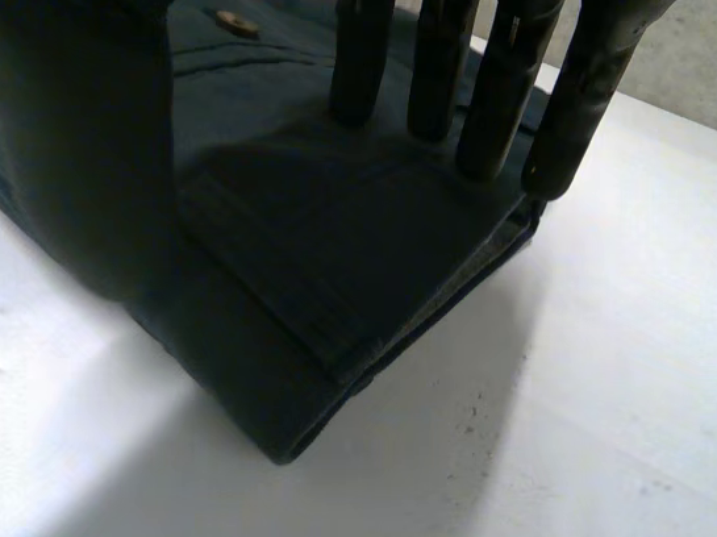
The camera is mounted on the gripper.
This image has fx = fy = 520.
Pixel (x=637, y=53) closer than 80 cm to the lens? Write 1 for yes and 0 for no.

1

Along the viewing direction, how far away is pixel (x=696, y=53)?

In camera coordinates, pixel (x=696, y=53) has a depth of 52.8 cm.

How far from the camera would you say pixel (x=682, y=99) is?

The distance between the lens and pixel (x=682, y=99) is 55.3 cm.

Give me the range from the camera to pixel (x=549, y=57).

Seen from the camera, pixel (x=549, y=57) lies at a depth of 58.6 cm.

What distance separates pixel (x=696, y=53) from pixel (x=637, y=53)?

A string stretched from pixel (x=696, y=53) to pixel (x=637, y=53) would measure 5.6 cm.

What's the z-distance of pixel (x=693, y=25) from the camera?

From the viewpoint of this photo, pixel (x=693, y=25) is 51.8 cm away.

